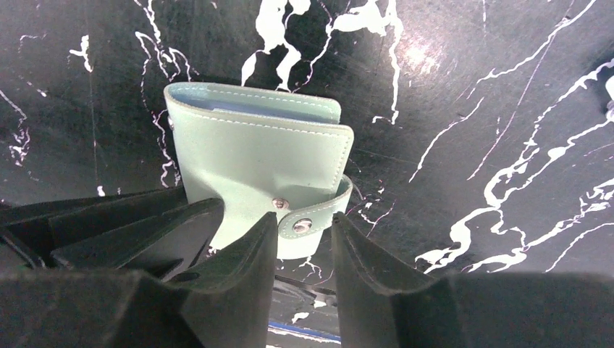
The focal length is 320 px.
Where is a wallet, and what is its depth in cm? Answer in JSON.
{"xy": [263, 141], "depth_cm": 13.5}
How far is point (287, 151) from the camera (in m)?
0.138
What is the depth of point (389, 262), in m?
0.086
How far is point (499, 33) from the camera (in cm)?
11.3
